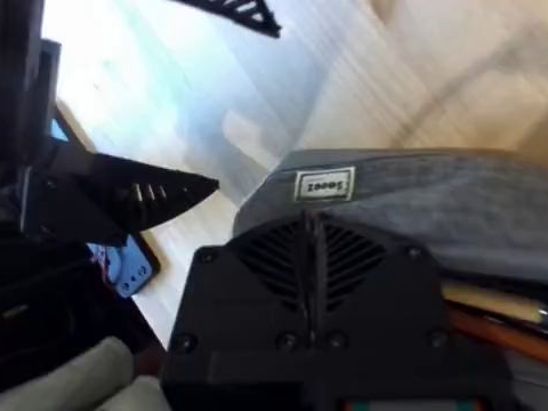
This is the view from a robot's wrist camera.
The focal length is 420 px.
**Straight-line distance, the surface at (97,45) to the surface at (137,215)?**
20.0 centimeters

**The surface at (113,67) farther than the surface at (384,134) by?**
11.9 centimeters

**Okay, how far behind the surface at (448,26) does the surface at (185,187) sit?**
4.6 centimeters

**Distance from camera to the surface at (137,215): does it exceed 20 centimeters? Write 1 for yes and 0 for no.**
1

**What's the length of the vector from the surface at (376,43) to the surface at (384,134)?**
5.3 centimeters

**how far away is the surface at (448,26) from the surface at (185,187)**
17.6 centimeters

